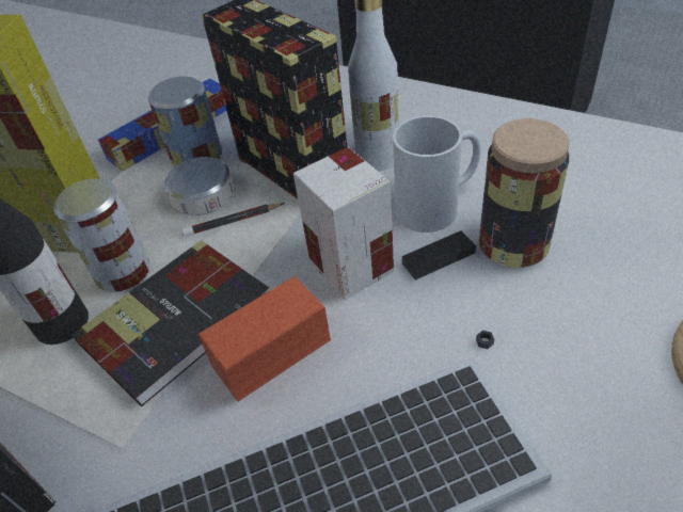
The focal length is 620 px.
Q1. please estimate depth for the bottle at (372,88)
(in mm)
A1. 738

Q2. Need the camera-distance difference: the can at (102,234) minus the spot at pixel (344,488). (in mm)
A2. 129

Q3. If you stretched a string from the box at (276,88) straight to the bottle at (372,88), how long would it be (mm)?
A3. 123

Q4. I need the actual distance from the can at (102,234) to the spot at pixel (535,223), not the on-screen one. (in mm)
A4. 450

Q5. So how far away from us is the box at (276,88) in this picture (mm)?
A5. 682

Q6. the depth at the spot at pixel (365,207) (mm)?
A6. 608

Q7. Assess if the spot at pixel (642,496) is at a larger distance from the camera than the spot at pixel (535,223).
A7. no

